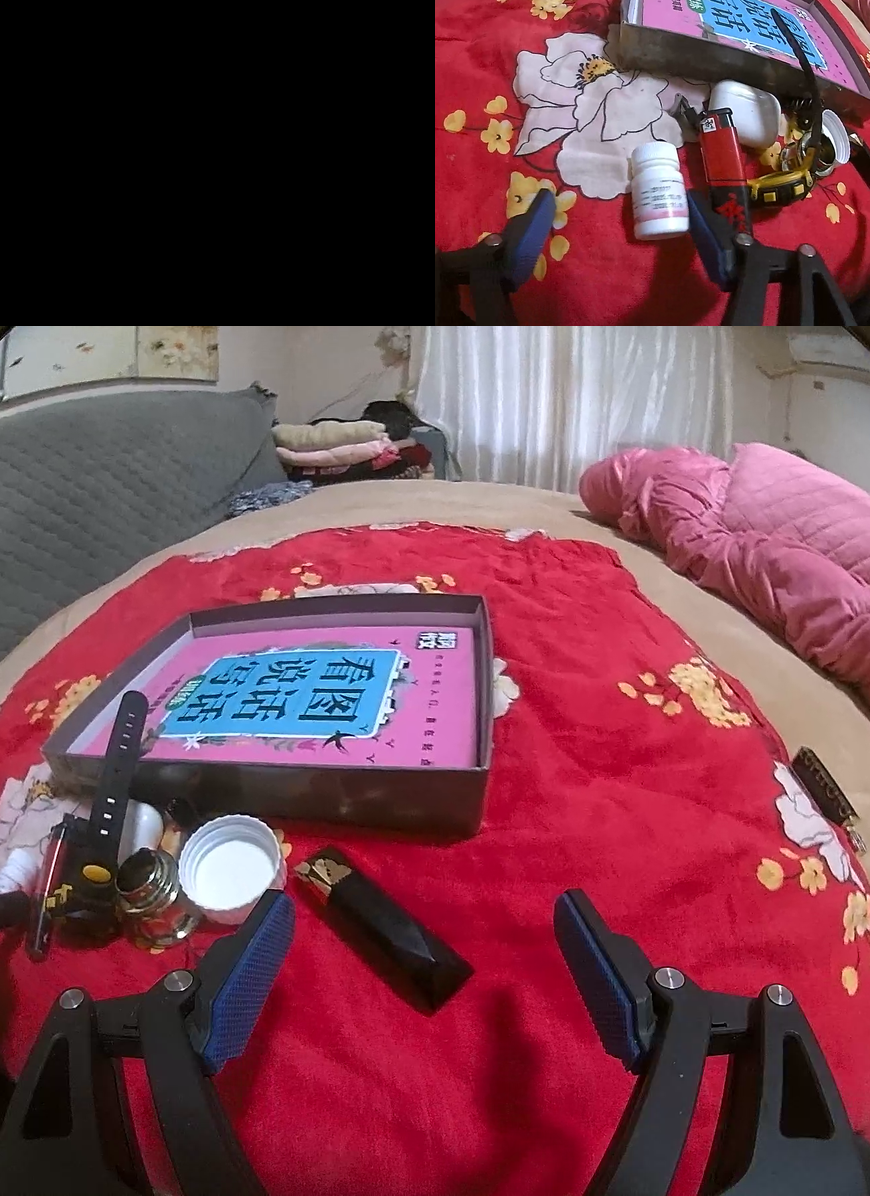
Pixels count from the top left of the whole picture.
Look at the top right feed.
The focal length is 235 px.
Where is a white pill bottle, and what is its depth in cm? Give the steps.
Pixel: (659, 189)
Edge pixels: (631, 192), (684, 188)
Size in the image = sqrt((684 - 631)^2 + (192 - 188)^2) = 53 px
Physical size ≈ 2.6 cm
Distance = focal length * physical size / size in the image = 235 * 2.6 / 53 = 11.5 cm
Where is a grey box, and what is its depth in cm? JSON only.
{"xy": [699, 63], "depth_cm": 15.2}
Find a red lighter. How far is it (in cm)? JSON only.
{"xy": [724, 166], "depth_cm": 11.9}
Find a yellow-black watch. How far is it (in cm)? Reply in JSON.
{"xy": [779, 191], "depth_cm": 10.3}
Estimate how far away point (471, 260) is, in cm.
6.1
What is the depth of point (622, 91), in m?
0.15
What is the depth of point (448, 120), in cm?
12.9
